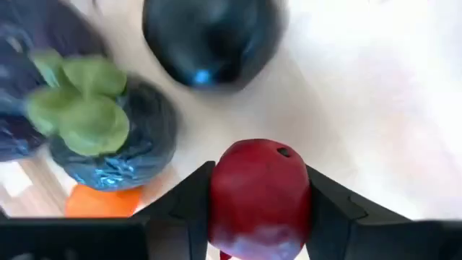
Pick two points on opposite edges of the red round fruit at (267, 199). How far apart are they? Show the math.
Actual span ≈ 3.4 cm
Endpoints: (211, 199), (310, 199)
Span in pixels = 310 − 211 = 99 px
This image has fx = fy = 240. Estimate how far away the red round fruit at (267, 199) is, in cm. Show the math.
Depth = focal length × actual span / span in pixels = 240 × 3.4 / 99 = 8.2 cm
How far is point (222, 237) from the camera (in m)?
0.078
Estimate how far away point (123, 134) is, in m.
0.098
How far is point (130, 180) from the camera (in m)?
0.114
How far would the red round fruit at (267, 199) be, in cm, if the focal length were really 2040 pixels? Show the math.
Depth = focal length × actual span / span in pixels = 2040 × 3.4 / 99 = 70.1 cm
